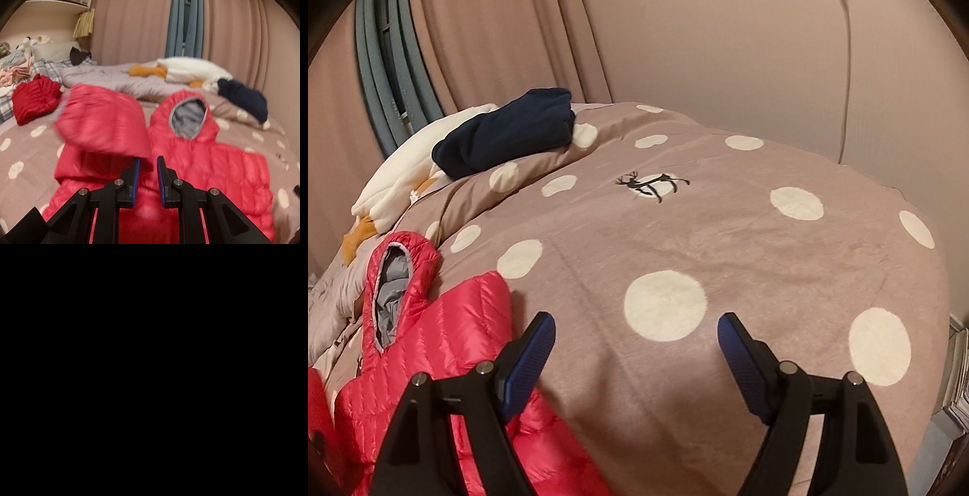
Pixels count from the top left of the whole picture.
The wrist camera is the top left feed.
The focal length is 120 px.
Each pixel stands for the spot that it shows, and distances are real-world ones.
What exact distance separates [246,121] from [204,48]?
34.26 inches

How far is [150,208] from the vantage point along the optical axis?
0.120 metres

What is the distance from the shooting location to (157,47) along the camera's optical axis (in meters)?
1.057

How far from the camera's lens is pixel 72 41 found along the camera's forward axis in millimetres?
964

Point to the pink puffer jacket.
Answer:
(198, 155)

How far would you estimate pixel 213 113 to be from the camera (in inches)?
16.58

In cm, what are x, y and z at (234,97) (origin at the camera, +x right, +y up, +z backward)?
(38.0, 11.4, -43.7)

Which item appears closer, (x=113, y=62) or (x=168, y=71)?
(x=168, y=71)

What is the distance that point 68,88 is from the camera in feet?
2.052

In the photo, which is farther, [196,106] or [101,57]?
[101,57]

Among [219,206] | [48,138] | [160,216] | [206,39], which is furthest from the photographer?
[206,39]

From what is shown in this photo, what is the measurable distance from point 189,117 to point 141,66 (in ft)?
1.690

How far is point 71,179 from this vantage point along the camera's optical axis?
0.129 m

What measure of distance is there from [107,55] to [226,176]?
1.504 metres

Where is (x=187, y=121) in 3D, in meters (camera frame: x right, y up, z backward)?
(0.109, 0.002, -0.333)

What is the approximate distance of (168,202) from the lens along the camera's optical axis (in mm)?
61

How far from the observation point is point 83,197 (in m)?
0.054

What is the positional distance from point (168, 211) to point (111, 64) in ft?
4.783
